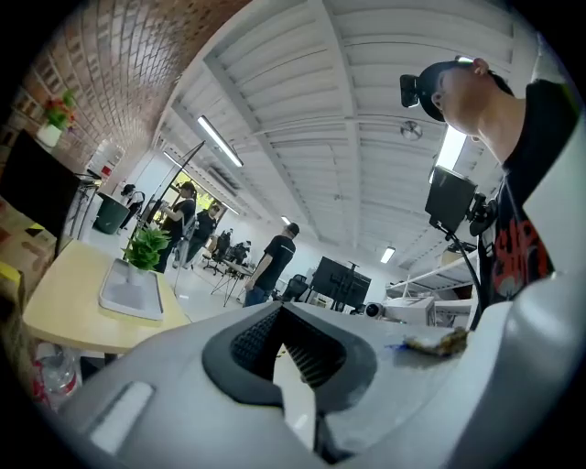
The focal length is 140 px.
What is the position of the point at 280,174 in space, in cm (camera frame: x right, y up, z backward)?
(-29.8, 124.6, -283.2)

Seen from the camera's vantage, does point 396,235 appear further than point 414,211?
Yes

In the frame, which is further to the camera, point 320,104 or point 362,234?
point 362,234

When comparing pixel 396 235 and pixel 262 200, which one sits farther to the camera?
pixel 262 200

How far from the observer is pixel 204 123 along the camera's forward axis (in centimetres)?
178.5

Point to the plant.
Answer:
(145, 248)

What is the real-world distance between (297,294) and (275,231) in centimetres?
261.6

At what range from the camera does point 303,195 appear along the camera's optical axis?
3.580 m

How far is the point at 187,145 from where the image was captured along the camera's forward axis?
11.617 ft

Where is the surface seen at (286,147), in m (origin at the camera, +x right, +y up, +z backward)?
(-0.158, 1.591, -2.360)

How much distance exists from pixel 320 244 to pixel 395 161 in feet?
12.140

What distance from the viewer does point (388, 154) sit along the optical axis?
161.0cm

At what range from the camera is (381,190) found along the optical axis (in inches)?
89.29

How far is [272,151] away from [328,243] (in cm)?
361.3

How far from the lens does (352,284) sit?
2645mm

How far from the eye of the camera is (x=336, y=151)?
6.554 ft

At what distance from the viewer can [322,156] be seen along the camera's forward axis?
2205 millimetres

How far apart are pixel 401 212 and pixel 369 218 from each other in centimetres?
81.2
